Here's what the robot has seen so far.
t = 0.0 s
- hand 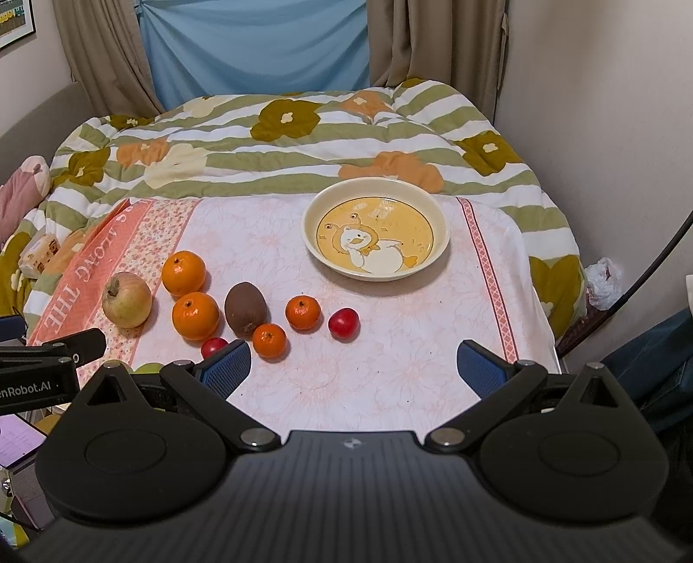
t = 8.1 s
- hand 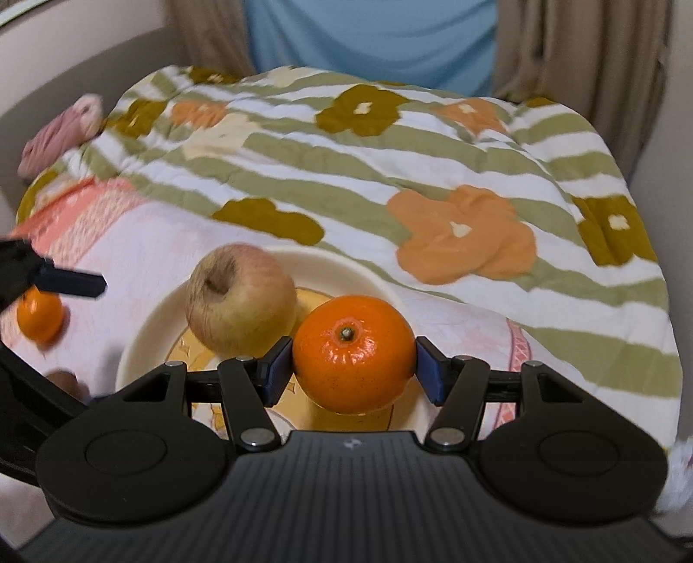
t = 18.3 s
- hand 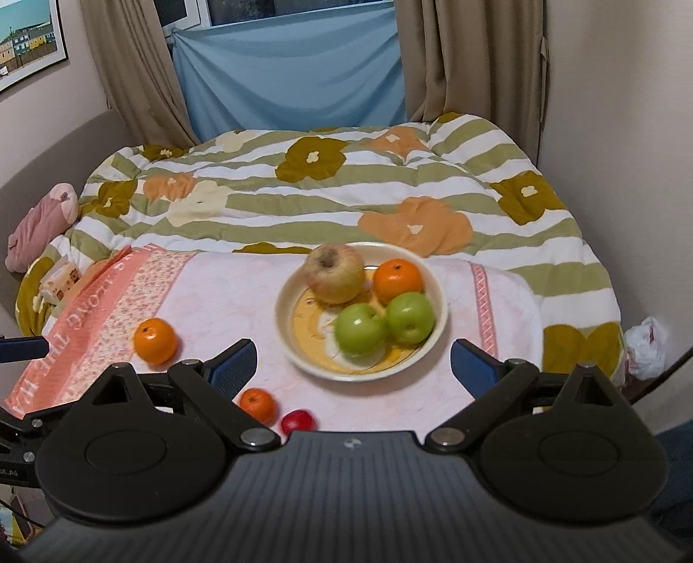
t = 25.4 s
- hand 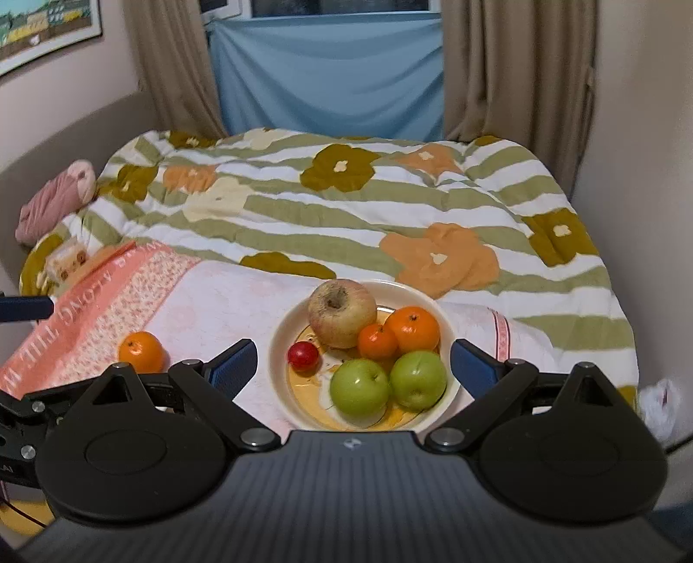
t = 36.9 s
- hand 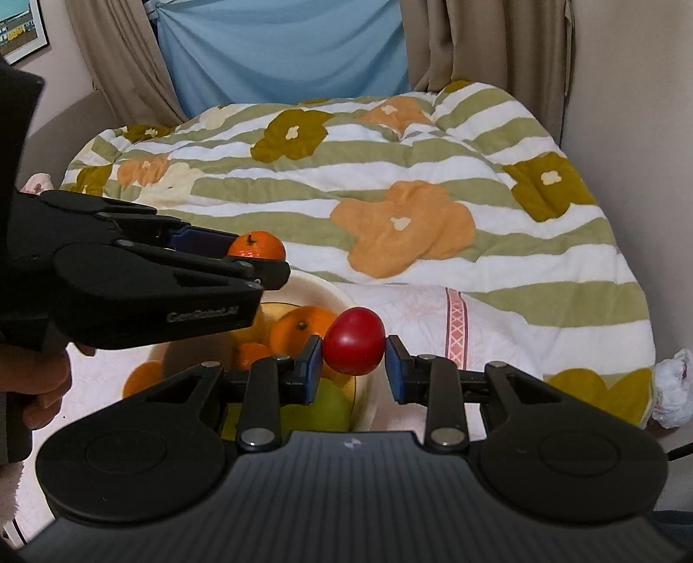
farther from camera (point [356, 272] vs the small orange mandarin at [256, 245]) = Point [356, 272].
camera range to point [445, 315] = 26 cm.
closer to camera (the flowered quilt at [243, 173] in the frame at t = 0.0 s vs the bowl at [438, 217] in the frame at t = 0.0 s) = The bowl.
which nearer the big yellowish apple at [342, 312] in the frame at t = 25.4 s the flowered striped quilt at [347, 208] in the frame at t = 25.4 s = The big yellowish apple.
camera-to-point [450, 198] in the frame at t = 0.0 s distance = 51 cm.
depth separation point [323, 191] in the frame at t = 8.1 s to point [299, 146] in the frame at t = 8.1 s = 12 cm.
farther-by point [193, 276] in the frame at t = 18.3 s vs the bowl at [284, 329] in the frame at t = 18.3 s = 11 cm.
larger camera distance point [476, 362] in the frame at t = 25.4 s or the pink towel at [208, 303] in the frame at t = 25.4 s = The pink towel at [208, 303] in the frame at t = 25.4 s.
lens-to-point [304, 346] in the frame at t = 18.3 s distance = 36 cm.
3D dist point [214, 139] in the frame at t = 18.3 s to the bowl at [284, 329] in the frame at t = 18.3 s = 138 cm.
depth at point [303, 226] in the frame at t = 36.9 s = 63 cm.
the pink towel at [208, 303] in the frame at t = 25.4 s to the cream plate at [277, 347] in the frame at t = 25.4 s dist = 15 cm.
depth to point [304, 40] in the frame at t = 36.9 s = 113 cm.
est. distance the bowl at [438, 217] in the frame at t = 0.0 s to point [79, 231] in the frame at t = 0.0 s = 107 cm.
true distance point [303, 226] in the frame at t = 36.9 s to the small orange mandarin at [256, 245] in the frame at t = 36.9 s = 45 cm.
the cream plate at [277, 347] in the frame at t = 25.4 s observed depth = 33 cm.
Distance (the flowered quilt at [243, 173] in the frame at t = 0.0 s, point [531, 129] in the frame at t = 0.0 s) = 112 cm.
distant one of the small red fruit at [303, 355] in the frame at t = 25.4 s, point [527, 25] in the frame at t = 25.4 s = Point [527, 25] in the frame at t = 25.4 s.
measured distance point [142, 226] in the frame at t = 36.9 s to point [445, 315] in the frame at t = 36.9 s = 24 cm.
